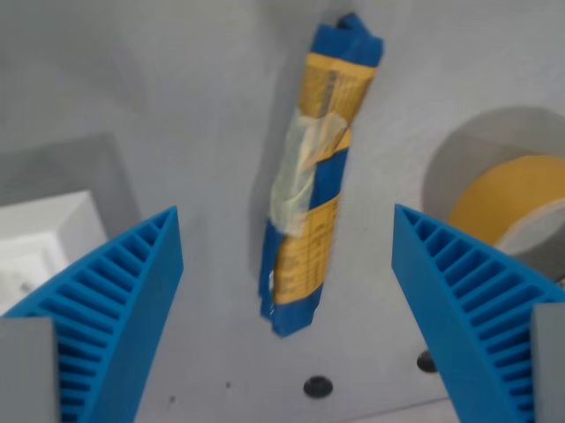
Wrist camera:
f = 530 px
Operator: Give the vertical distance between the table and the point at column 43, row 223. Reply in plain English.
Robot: Its height is 3.3 cm.
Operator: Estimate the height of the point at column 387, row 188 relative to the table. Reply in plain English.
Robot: It's 0.0 cm up.
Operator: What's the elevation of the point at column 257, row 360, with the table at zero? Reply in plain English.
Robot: It's 0.0 cm up.
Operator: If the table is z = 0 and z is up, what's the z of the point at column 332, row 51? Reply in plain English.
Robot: It's 3.0 cm up.
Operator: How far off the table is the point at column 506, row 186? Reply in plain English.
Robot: It's 2.2 cm up.
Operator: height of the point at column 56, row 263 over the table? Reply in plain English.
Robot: Its height is 4.9 cm.
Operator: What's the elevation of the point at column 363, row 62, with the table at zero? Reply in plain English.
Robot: Its height is 3.7 cm.
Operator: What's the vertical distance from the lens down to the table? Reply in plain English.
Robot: It's 26.0 cm up.
